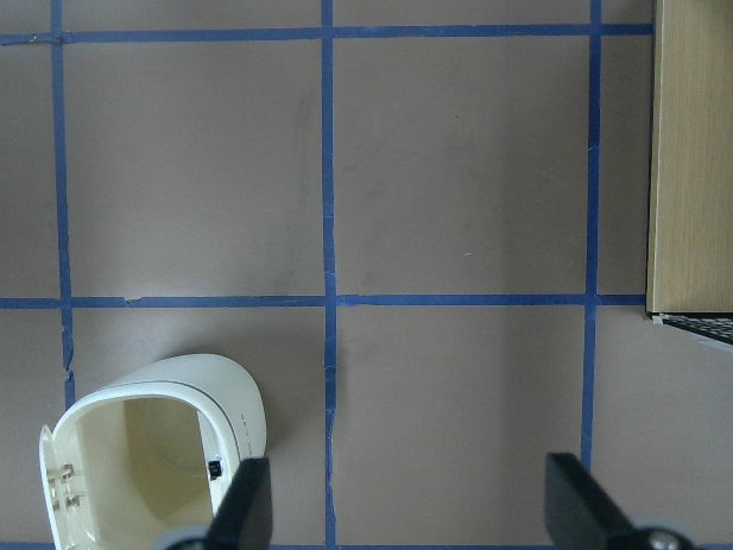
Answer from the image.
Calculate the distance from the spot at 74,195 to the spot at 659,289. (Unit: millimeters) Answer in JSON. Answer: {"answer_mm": 531}
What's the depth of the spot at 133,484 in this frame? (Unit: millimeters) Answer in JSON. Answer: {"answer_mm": 466}
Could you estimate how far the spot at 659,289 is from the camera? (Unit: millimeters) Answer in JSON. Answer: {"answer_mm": 484}
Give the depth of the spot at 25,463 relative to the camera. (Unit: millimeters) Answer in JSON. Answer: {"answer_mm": 522}
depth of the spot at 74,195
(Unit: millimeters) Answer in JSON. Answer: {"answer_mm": 497}
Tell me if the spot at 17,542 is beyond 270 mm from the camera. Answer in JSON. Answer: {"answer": true}
